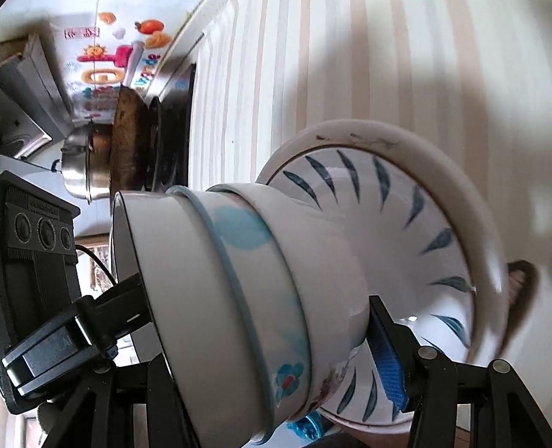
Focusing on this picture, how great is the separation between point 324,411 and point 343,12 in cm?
32.9

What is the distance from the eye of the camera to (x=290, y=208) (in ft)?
0.302

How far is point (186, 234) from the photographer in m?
0.071

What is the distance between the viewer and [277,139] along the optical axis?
0.827ft

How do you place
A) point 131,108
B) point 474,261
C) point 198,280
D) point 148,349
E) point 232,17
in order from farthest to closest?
point 131,108, point 232,17, point 148,349, point 474,261, point 198,280

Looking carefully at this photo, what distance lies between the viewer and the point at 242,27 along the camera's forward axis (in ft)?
0.969

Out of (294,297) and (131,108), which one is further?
(131,108)

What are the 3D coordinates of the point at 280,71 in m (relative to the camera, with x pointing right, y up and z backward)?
(0.002, 0.156, -0.239)

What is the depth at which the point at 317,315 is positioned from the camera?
7.6 cm

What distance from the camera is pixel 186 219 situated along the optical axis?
0.075m

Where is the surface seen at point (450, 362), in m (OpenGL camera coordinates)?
(0.054, -0.044, -0.061)

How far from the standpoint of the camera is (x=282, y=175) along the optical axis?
0.515 ft

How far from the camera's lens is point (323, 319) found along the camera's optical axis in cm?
7.8

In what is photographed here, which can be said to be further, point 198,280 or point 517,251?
point 517,251

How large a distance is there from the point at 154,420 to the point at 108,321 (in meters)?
0.043

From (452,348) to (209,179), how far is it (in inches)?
15.24

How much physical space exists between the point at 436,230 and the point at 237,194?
7.9cm

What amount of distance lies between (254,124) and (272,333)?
26.1cm

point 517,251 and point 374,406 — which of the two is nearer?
point 517,251

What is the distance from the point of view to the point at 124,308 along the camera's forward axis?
83 mm

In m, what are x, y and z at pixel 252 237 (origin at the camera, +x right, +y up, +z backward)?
(-0.007, -0.004, -0.078)

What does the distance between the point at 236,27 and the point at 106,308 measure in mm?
396

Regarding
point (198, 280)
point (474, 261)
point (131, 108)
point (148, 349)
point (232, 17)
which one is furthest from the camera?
point (131, 108)
